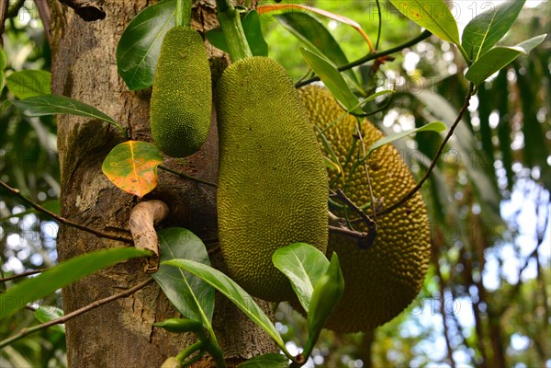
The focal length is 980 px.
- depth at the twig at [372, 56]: 5.0 feet
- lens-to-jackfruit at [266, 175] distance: 3.9 feet
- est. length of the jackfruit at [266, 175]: 1.0 feet
